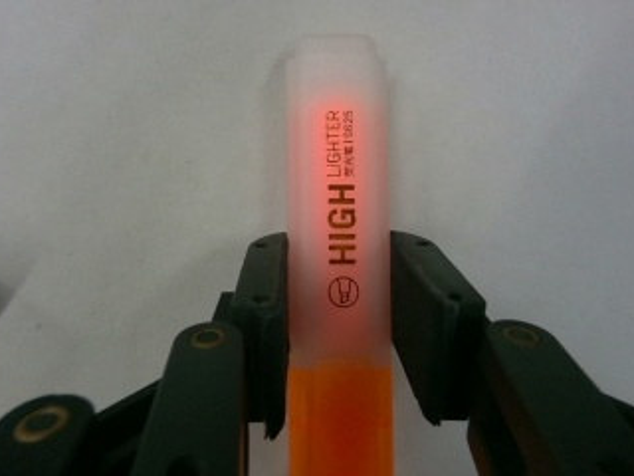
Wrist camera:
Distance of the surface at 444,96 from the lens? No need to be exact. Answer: 12 centimeters
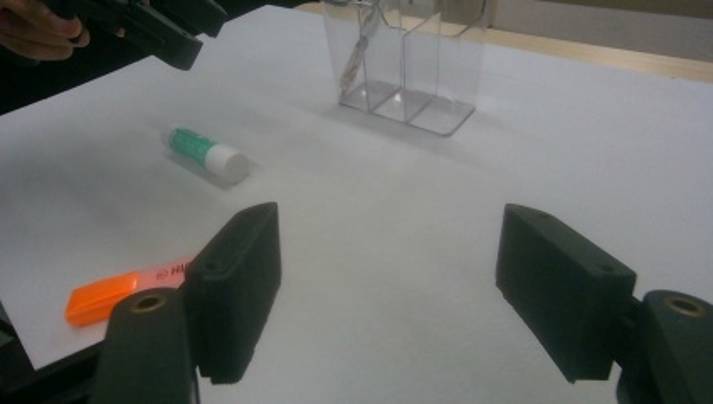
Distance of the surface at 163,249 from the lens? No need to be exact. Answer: 26 centimeters
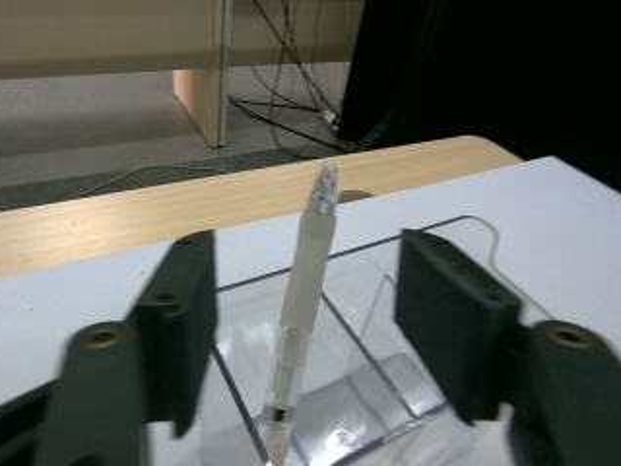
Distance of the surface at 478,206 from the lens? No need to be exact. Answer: 39 centimeters
